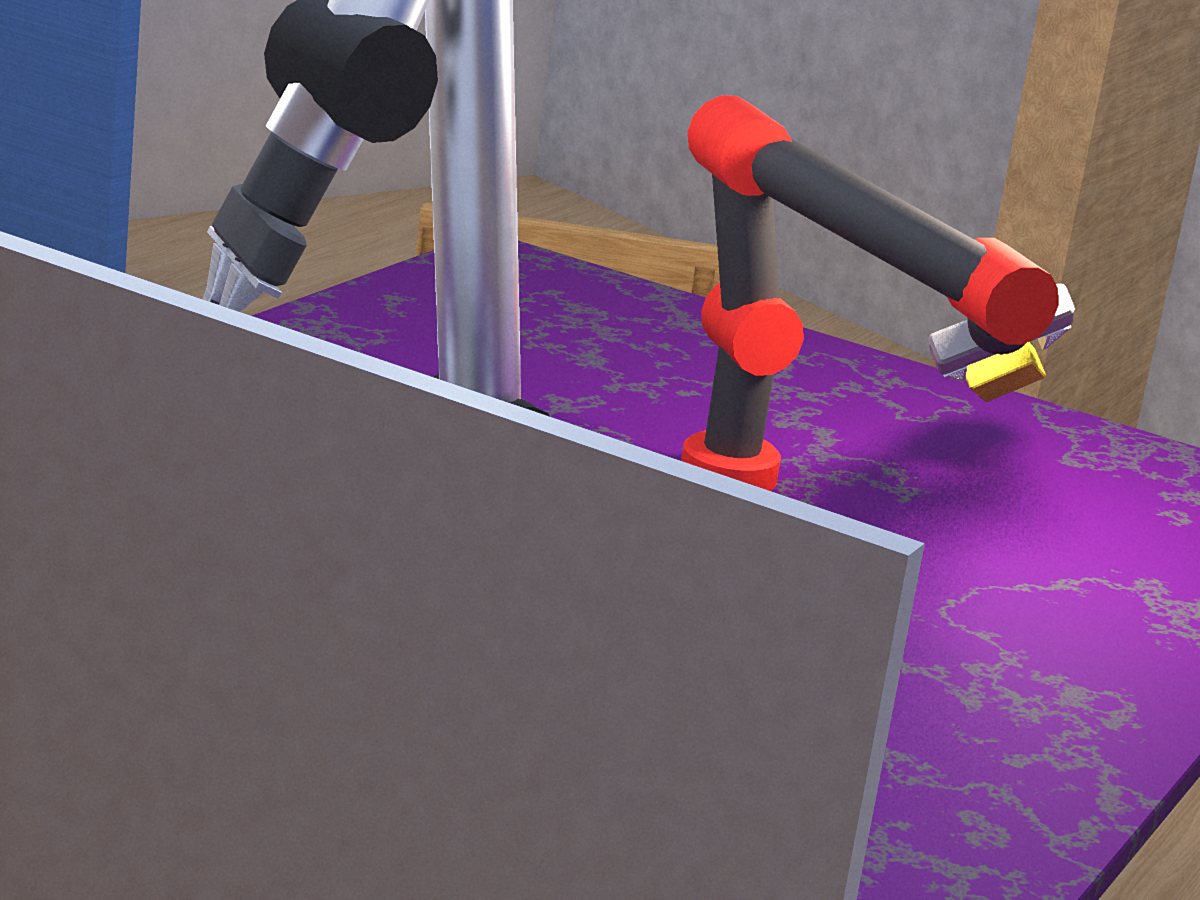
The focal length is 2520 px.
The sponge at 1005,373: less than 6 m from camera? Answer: Yes
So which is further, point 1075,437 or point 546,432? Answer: Point 1075,437
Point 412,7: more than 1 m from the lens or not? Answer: Yes
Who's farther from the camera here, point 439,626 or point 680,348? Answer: Point 680,348
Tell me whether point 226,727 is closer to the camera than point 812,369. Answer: Yes
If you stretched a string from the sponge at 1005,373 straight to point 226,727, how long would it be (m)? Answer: Approximately 1.24 m
